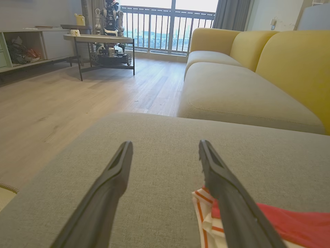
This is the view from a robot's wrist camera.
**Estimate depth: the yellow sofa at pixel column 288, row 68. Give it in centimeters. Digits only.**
95.7

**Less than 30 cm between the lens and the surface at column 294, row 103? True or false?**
False

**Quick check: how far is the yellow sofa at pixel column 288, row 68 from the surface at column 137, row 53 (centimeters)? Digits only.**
301.8

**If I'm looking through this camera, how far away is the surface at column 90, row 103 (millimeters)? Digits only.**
1398

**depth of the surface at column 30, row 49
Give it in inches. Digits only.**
73.8

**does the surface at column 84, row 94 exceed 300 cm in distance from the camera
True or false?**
False

